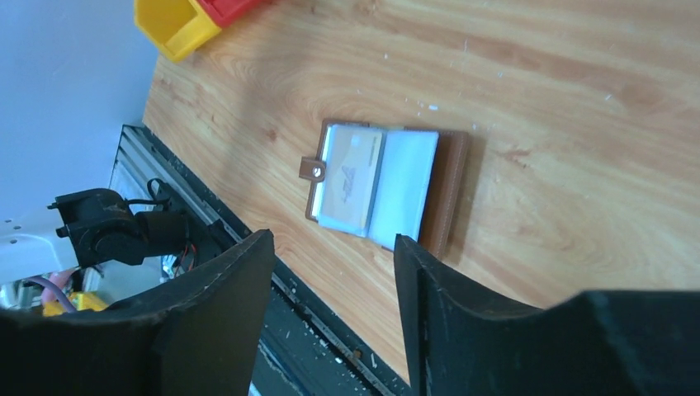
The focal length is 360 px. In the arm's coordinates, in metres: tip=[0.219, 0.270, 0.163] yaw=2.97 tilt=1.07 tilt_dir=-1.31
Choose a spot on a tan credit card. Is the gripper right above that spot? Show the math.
Tan credit card: pixel (353, 158)
Going straight down, the gripper lands at: (465, 225)
Offset right in the picture ≈ -0.097 m
Offset up in the picture ≈ 0.059 m
Picture right, in the arm's axes = (cos(yaw), sin(yaw)) = (cos(2.97), sin(2.97)) = (-0.985, 0.171)
Picture up, in the arm's axes = (-sin(yaw), cos(yaw)) = (-0.171, -0.985)
Move = offset right * picture right + offset up * picture up = -0.097 * (-0.985, 0.171) + 0.059 * (-0.171, -0.985) = (0.085, -0.075) m
Target = tip + move = (0.219, 0.270) + (0.085, -0.075) = (0.304, 0.195) m
Distance to move = sqrt(0.085^2 + (-0.075)^2) = 0.113 m
Lined up (within 0.02 m)? 0.113 >= 0.02, so no
